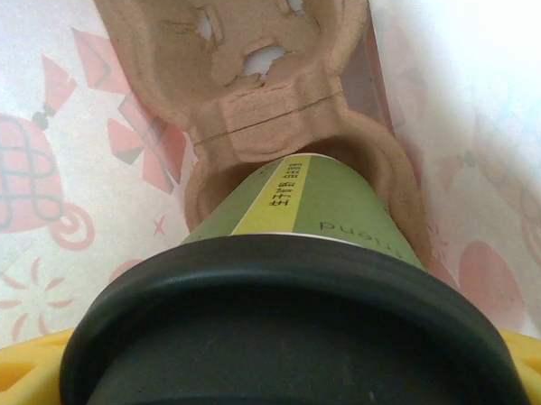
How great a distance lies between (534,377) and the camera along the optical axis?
0.201 feet

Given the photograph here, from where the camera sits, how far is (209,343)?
6.0 cm

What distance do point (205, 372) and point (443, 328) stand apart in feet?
0.133

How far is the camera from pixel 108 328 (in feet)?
0.214

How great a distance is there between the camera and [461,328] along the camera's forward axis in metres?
0.060

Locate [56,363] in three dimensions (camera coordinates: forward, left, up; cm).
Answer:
(6.9, 4.2, -3.2)

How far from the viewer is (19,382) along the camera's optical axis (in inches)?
2.46

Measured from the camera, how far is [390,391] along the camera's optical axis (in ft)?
0.176

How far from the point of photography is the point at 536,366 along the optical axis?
68 mm

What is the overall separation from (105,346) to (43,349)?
0.061ft

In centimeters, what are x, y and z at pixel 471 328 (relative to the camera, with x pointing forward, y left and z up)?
(6.0, -3.4, -2.2)

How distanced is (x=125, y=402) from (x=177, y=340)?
0.012 meters

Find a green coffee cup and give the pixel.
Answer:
[321, 206]

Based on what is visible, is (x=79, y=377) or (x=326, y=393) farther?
(x=79, y=377)

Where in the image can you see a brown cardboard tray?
(259,96)

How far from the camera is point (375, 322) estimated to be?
0.208ft

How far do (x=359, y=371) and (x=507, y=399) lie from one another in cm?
2.9
